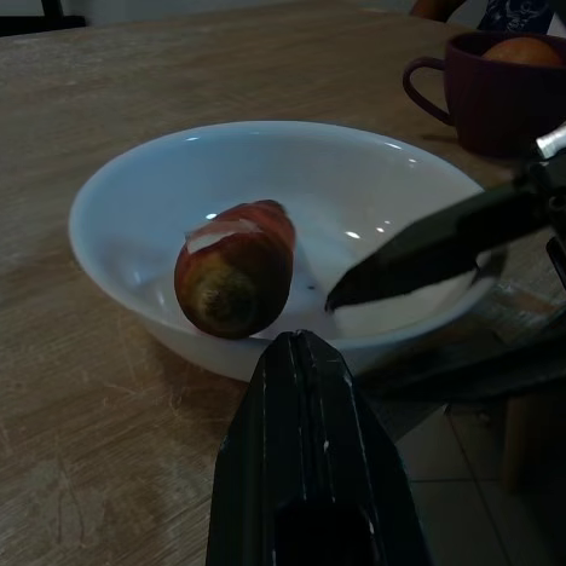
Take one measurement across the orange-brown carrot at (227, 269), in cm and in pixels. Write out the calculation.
Physical size ≈ 3.1 cm
Opposite edges: (174, 269), (293, 269)
Size in pixels = 293 − 174 = 119 px
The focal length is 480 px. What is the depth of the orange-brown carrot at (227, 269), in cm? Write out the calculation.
Depth = focal length × physical size ÷ size in pixels = 480 × 3.1 ÷ 119 = 12.5 cm
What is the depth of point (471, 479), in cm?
88.2
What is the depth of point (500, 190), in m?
0.15
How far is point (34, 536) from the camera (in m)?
0.13
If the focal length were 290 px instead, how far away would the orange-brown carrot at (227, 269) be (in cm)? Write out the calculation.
Depth = focal length × physical size ÷ size in pixels = 290 × 3.1 ÷ 119 = 7.6 cm
